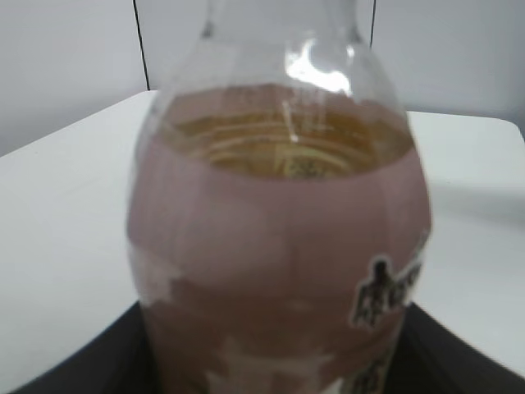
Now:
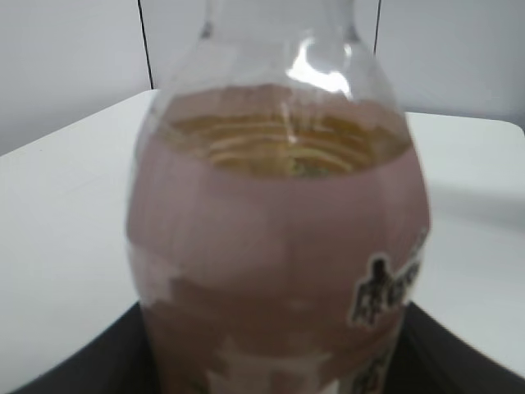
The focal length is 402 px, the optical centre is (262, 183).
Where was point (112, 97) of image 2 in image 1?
[110, 98]
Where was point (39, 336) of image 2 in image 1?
[39, 337]
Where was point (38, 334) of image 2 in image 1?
[37, 336]
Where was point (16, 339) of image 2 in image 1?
[15, 341]
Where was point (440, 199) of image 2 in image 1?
[439, 198]
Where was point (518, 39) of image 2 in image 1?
[515, 38]
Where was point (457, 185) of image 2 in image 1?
[456, 184]
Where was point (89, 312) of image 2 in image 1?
[88, 313]
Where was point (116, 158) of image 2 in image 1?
[114, 159]
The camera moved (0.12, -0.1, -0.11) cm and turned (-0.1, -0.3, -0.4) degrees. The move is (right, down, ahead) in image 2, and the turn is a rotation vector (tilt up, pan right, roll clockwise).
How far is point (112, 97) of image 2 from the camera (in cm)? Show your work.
In image 1: (110, 98)
Lens distortion: small
Without the rotation = (110, 98) rotated by (0.1, 0.3, 0.4) degrees = (113, 96)
Shift in x = 113 - 112 = 1 px, too small to triangulate
Estimated depth ≈ 58.3 cm
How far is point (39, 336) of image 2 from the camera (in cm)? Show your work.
In image 1: (39, 337)
Lens distortion: small
Without the rotation = (39, 337) rotated by (0.1, 0.3, 0.4) degrees = (41, 334)
Shift in x = 41 - 39 = 2 px, too small to triangulate
Estimated depth ≈ 20.7 cm
